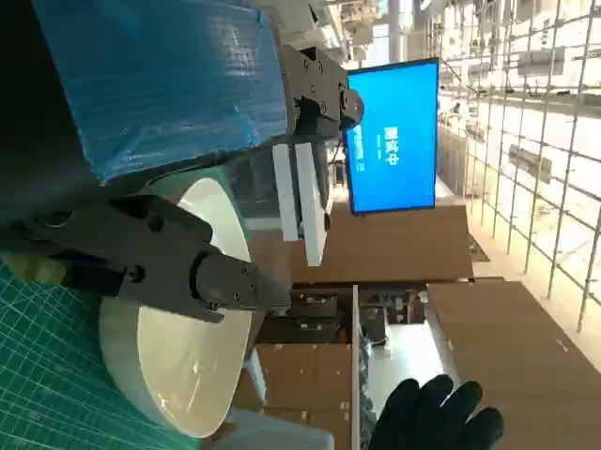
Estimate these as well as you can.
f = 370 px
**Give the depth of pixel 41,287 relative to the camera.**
9.1 in

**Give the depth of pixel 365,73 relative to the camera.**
53.5 in

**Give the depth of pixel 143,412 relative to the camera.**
11.3 in

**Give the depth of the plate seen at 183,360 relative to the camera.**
16.2 in

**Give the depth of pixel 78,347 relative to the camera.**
10.2 in

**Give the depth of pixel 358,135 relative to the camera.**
58.3 in

